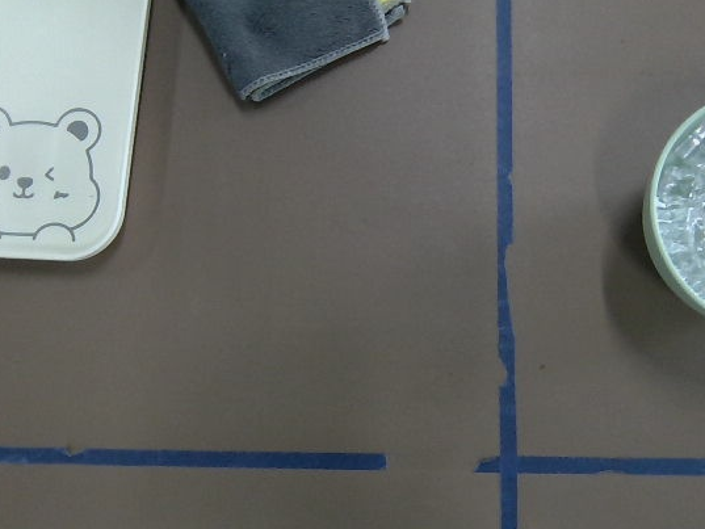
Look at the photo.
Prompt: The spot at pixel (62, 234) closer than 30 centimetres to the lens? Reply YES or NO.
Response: NO

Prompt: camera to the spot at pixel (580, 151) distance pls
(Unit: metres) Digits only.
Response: 0.382

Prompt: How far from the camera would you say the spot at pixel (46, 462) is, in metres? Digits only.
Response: 0.377

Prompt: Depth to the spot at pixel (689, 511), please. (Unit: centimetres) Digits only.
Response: 34.1

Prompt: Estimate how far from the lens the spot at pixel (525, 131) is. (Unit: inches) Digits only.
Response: 15.2

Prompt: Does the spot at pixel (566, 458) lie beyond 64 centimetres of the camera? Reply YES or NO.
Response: NO

